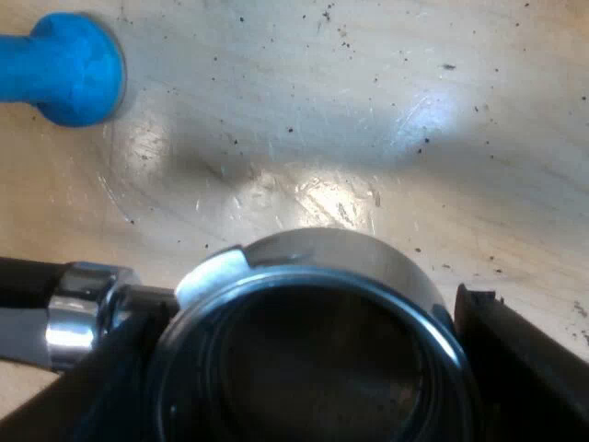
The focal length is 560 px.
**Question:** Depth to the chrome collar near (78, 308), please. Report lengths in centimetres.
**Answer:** About 13.0 cm

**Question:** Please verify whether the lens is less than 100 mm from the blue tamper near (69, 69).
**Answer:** No

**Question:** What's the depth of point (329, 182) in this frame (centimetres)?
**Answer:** About 24.0 cm

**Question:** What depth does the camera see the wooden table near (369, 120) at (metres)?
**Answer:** About 0.228 m

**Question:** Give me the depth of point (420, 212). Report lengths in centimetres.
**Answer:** About 23.0 cm

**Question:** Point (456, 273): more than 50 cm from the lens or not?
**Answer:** No

